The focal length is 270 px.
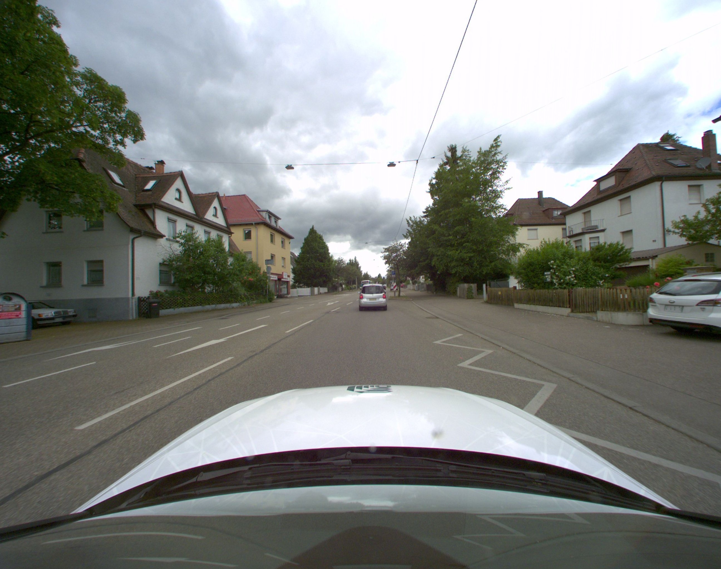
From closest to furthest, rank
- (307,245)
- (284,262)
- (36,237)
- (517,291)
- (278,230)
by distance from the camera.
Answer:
(517,291)
(36,237)
(278,230)
(284,262)
(307,245)

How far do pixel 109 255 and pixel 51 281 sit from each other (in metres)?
4.21

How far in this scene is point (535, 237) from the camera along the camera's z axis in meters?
33.6

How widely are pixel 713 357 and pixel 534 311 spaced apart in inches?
300

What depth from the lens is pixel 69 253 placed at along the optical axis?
15634mm

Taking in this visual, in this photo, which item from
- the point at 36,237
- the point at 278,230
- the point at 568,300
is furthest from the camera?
the point at 278,230

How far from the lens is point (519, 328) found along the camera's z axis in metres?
8.42

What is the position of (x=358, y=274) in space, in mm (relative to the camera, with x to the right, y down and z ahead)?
(-1906, -2373, 75516)

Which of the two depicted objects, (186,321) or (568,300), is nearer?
(568,300)

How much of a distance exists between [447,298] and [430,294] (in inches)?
258

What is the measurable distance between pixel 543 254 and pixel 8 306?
1977 cm

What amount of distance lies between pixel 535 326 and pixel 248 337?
9040mm

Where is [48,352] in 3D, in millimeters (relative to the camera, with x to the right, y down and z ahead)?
(-9189, 1983, 7809)

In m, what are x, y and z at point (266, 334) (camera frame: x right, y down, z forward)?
(-3.28, 1.70, 8.95)

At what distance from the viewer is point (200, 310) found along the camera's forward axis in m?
18.4

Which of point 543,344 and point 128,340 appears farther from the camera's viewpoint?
point 128,340

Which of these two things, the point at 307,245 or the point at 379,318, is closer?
the point at 379,318

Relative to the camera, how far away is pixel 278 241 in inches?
1470

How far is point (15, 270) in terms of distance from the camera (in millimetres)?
15899

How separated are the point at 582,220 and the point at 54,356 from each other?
124ft

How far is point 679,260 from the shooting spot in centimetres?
1188

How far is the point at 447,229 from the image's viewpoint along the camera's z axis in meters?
24.8

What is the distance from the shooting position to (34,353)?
7598mm
